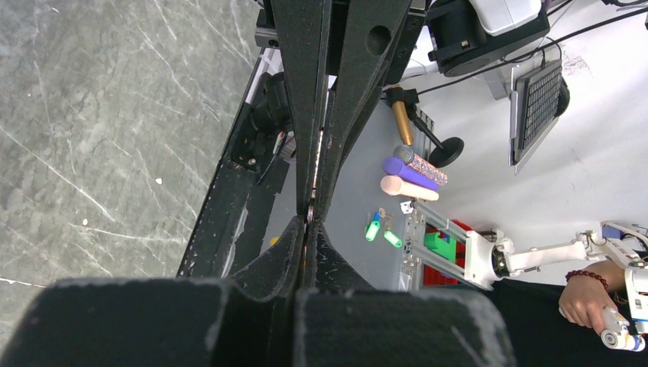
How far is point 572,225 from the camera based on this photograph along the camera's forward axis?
1931 millimetres

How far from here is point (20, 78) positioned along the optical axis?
0.407 metres

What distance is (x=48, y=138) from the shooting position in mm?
414

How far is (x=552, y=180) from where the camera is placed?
1527 millimetres

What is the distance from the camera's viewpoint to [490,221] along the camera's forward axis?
205.6cm

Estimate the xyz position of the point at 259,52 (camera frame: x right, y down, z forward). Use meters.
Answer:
(-0.127, -0.266, 0.657)

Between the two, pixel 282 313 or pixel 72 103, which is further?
pixel 72 103

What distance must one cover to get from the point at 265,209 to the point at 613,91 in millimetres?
1101

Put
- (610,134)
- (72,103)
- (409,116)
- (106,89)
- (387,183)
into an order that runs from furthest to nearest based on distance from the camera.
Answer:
(610,134)
(409,116)
(387,183)
(106,89)
(72,103)

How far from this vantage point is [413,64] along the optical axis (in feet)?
1.443

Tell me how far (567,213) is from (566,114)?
0.958 meters

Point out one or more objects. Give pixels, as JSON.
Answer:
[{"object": "keyring", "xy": [372, 231]}]

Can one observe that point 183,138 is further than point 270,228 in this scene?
No

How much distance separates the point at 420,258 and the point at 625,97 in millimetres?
825

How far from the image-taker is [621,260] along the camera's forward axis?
715mm

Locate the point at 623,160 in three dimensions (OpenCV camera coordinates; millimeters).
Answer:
(1199, -98, 1300)

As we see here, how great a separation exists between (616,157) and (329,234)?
1.312 meters

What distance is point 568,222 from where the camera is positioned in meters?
1.895
